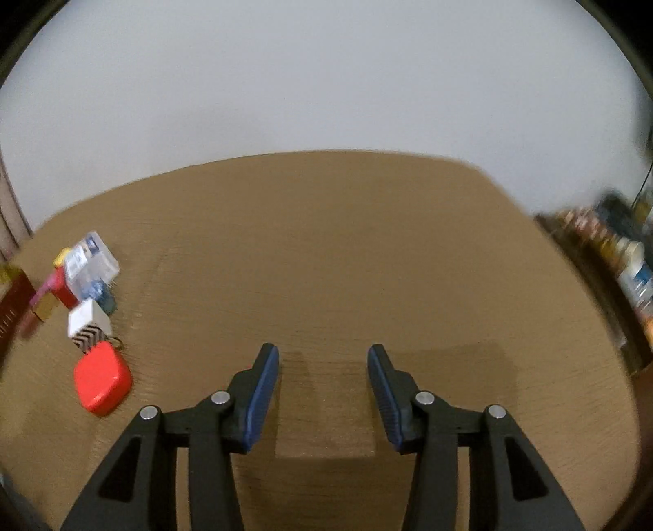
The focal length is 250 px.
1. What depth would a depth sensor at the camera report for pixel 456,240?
8.9 inches from the camera.
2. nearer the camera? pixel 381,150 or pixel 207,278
Pixel 207,278 is closer to the camera.
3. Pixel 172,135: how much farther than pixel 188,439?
That's about 12.1 inches.
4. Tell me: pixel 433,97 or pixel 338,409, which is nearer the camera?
Pixel 338,409, it seems.
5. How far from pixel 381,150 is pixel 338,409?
Estimated: 16.7 inches.
